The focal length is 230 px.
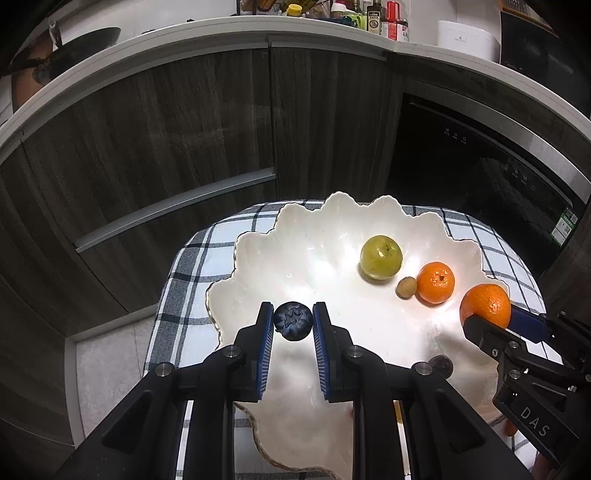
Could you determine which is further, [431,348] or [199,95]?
[199,95]

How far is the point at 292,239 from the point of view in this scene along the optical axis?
0.774 feet

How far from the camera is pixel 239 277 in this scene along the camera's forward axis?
0.626 feet

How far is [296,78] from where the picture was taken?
16.09 inches

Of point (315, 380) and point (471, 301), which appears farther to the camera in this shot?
point (315, 380)

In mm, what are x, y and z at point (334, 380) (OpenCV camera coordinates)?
(14, 42, 65)

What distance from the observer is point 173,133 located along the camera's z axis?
379 mm

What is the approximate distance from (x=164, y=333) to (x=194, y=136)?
39.8cm

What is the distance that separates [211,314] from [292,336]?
73 mm

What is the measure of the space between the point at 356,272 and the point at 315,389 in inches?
5.44

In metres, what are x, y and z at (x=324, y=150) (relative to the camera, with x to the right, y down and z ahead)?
(0.089, -0.283, 0.586)

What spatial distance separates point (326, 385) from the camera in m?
0.066

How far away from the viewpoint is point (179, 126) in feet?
1.230

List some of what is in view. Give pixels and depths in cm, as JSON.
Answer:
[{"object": "dark blue berry", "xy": [293, 320], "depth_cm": 11.0}, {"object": "white scalloped bowl", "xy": [259, 259], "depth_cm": 21.2}]

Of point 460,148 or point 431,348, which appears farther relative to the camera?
point 460,148

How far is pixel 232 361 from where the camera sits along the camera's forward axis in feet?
0.230

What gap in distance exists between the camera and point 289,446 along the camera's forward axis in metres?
0.101

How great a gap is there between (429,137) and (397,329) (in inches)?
22.27
